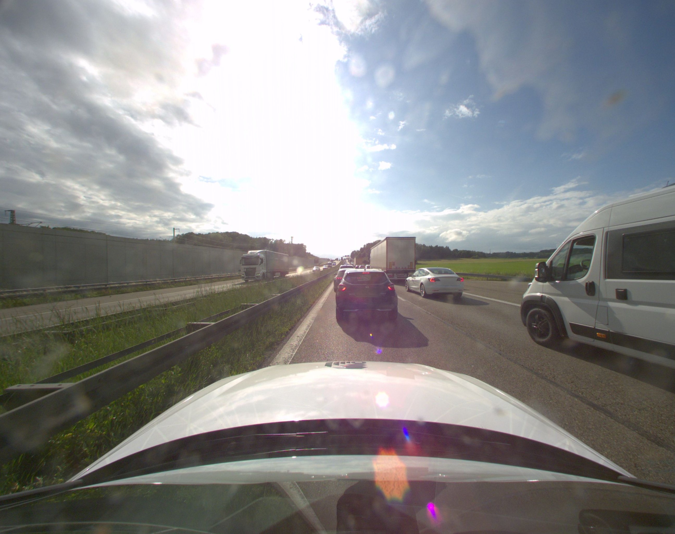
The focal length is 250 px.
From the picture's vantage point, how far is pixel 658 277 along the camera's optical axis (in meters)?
3.01

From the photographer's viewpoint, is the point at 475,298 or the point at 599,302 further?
the point at 475,298

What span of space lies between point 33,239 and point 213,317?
27295 millimetres

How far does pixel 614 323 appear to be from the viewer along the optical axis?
137 inches

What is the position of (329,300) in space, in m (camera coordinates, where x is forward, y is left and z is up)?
(11.42, 0.56, -1.56)

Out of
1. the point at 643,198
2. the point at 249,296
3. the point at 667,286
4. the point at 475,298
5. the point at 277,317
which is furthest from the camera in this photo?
the point at 475,298

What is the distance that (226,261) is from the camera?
52647mm

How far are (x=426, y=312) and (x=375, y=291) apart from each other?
8.35 ft

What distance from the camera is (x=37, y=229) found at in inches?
803

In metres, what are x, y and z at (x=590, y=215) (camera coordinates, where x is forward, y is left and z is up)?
(3.91, -3.84, 0.77)

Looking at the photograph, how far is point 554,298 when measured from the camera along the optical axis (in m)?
4.40

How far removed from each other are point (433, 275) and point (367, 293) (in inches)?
237

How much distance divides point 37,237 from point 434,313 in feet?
100

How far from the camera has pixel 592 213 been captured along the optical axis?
3.78 m

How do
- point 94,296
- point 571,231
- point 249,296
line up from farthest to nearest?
point 94,296, point 249,296, point 571,231

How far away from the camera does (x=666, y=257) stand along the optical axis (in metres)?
3.43

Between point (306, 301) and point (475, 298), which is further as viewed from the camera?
point (475, 298)

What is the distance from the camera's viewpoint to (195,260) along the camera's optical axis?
41811 mm

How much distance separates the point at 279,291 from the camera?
9080 millimetres

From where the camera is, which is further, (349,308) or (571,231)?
(349,308)

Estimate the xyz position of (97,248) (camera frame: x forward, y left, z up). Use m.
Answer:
(25.33, 24.59, 1.69)

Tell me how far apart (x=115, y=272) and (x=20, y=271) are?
8.02 meters

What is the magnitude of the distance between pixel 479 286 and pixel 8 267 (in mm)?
33947
